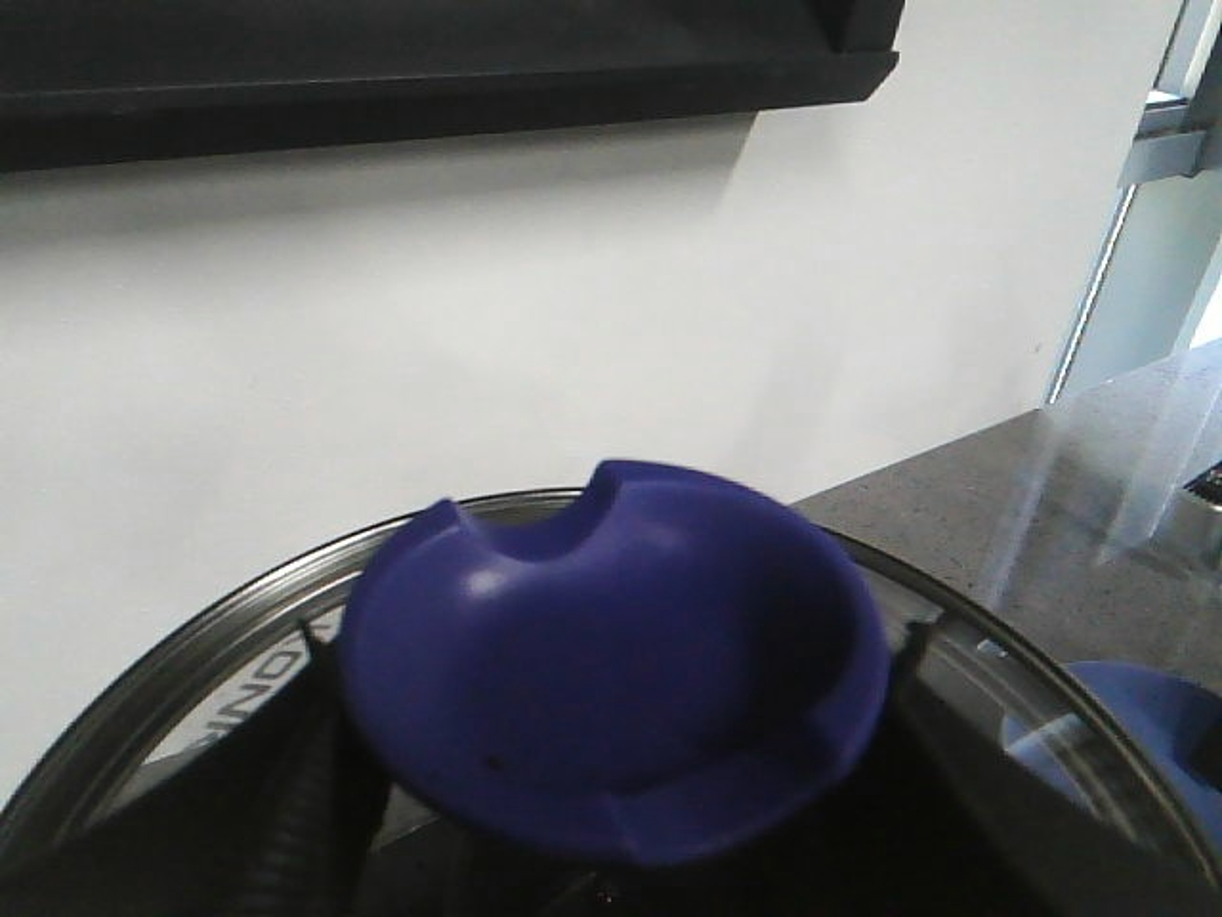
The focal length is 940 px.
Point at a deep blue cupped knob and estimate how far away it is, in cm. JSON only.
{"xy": [634, 677], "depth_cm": 10.0}
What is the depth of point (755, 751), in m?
0.091
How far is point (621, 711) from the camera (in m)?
0.098
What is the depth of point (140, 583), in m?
0.404
